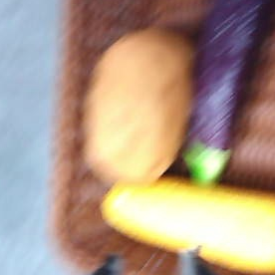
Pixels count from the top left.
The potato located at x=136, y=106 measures 66 millimetres across.
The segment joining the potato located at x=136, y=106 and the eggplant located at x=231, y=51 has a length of 64 millimetres.
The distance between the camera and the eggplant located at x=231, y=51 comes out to 259 millimetres.
